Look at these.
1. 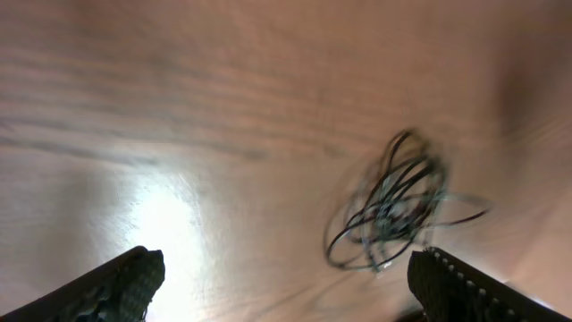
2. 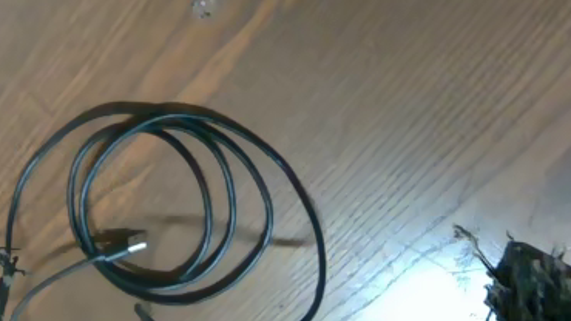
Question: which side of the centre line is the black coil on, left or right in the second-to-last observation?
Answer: right

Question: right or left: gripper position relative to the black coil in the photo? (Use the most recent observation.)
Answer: right

